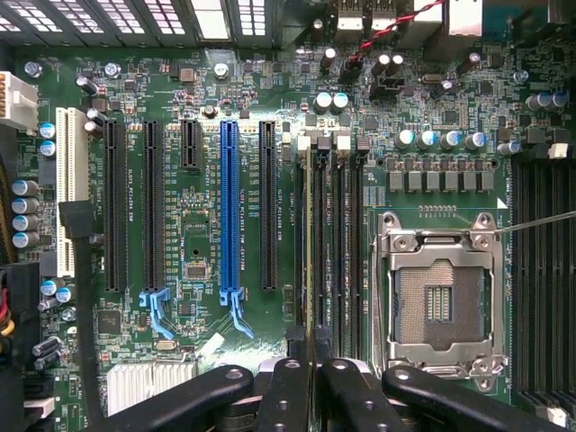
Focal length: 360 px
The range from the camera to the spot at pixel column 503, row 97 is 20.2 centimeters.
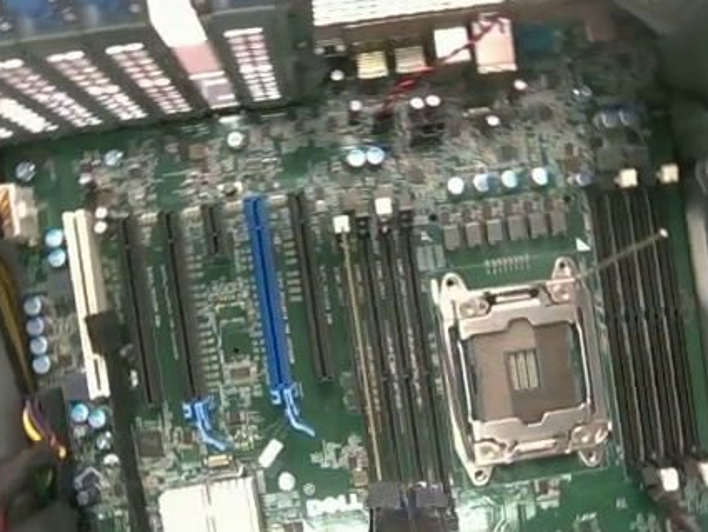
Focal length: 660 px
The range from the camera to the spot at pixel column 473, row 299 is 31.3 centimeters.
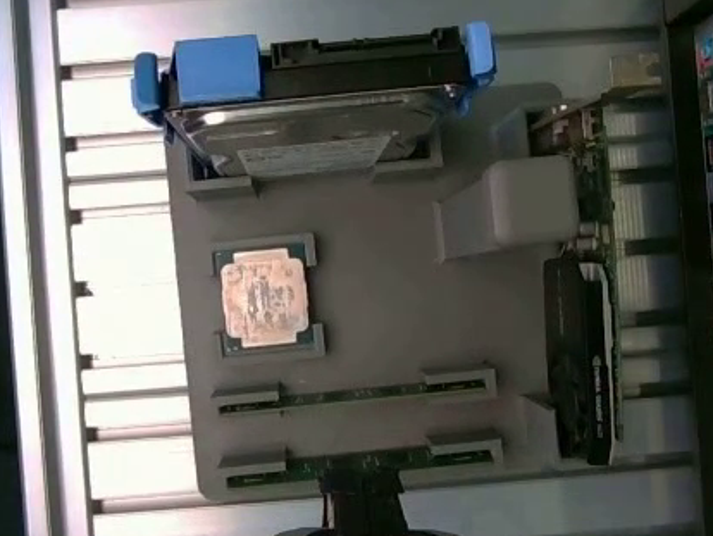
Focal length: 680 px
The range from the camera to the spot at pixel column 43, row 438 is 36.1 centimeters.
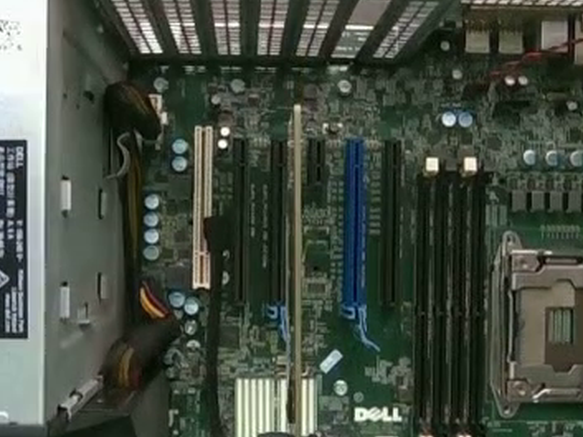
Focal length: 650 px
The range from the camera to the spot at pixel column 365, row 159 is 36.1 centimeters.
